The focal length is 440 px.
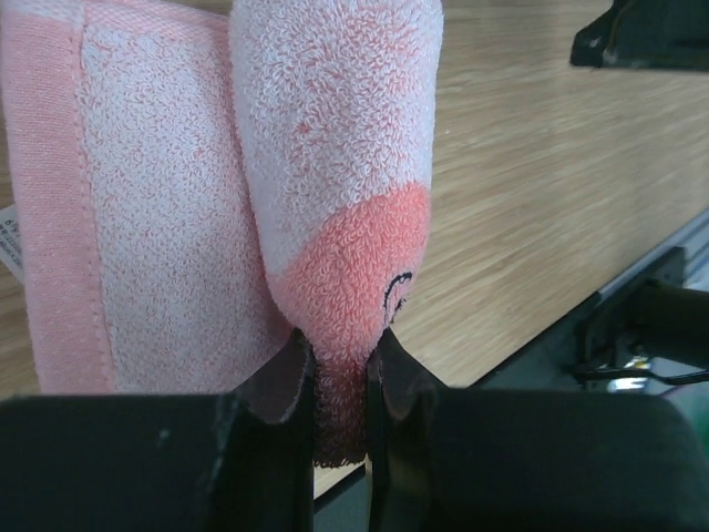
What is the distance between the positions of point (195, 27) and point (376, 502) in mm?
130

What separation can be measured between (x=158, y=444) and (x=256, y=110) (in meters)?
0.095

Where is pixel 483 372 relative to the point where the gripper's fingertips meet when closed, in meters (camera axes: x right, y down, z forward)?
(0.082, 0.046, 0.119)

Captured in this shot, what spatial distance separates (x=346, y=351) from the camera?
10.4 cm

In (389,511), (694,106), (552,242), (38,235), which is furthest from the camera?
(694,106)

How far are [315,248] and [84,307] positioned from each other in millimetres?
62

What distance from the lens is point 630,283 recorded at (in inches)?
14.71

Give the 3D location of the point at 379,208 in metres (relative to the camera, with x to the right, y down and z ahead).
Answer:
(0.006, -0.015, 0.107)

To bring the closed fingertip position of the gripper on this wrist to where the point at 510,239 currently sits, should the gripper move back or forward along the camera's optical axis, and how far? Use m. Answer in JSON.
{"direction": "forward", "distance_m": 0.114}

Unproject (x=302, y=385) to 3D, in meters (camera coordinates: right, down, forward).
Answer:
(-0.010, 0.022, 0.083)

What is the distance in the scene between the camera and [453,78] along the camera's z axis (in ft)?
0.698

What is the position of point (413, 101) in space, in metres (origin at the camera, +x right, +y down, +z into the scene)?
(0.015, -0.043, 0.110)

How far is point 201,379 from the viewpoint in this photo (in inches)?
4.88

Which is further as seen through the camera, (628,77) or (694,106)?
(694,106)

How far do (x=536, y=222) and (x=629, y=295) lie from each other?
15.4cm

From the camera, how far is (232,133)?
0.126 m

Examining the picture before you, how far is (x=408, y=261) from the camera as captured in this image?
0.112m

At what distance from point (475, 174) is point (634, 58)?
0.085 meters

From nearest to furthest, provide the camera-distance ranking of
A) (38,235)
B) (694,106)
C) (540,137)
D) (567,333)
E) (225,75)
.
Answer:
(38,235), (225,75), (540,137), (567,333), (694,106)

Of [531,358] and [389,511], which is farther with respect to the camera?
[531,358]

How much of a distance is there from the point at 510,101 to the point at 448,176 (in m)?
0.065

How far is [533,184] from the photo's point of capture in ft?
0.885

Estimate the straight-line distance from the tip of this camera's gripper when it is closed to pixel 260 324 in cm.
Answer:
3.2

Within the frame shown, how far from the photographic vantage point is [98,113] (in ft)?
0.356

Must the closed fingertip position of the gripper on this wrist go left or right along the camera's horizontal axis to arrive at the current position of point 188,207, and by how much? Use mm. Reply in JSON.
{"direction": "left", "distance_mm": 42}

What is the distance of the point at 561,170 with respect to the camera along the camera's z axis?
11.28 inches

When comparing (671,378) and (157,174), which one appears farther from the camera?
(671,378)
